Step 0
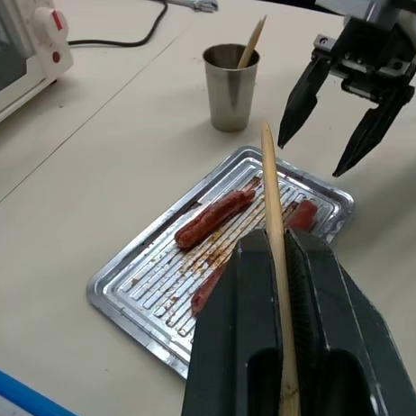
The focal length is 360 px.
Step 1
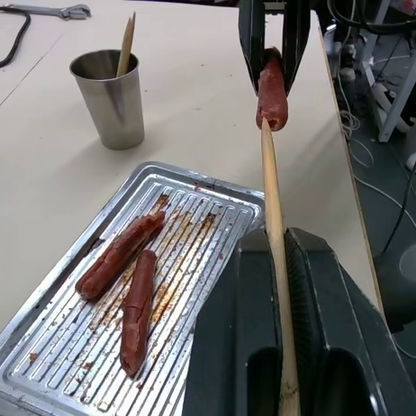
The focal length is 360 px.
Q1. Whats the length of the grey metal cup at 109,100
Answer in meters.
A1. 0.097 m.

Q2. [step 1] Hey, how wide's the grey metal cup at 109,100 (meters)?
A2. 0.055 m.

